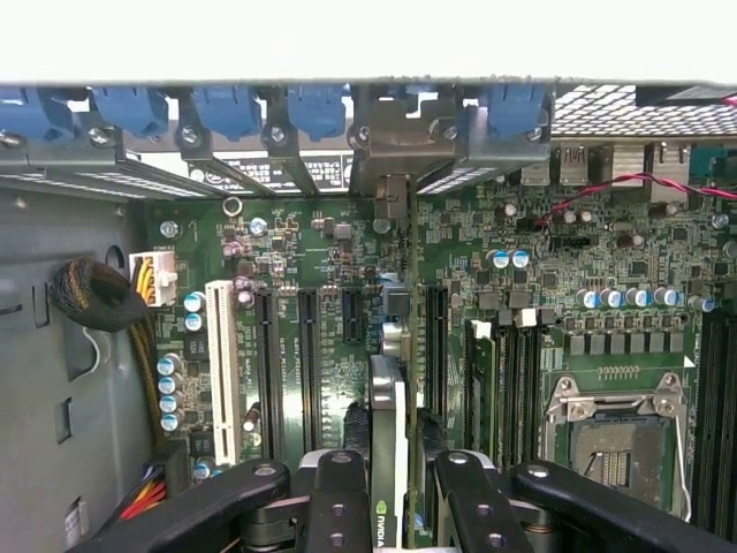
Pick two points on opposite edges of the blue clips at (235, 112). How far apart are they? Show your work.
Physical span: about 1.3 cm
Endpoints: (198, 114), (260, 111)
Span in pixels = sqrt((260 - 198)^2 + (114 - 111)^2) = 62 px
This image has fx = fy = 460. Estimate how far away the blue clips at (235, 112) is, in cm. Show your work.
Depth = focal length * physical span / span in pixels = 460 * 1.3 / 62 = 9.6 cm
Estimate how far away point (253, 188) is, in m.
0.183
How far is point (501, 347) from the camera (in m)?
0.223
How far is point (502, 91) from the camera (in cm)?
9.5
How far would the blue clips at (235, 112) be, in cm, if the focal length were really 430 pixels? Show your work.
Depth = focal length * physical span / span in pixels = 430 * 1.3 / 62 = 9.0 cm
